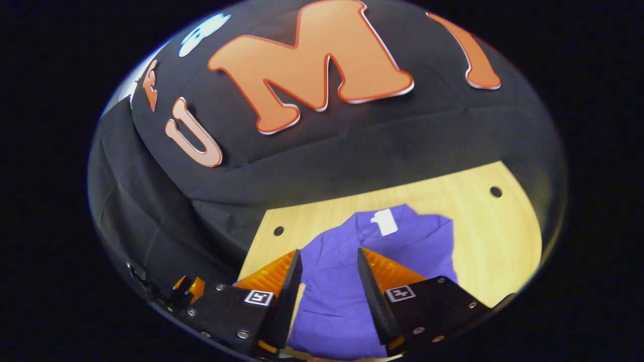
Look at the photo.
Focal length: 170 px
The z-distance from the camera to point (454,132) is 29.1 cm.
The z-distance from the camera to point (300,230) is 58.3 cm.
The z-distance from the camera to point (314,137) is 36.0 cm.
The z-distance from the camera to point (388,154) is 39.3 cm.
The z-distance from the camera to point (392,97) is 24.8 cm.
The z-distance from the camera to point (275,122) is 32.0 cm.
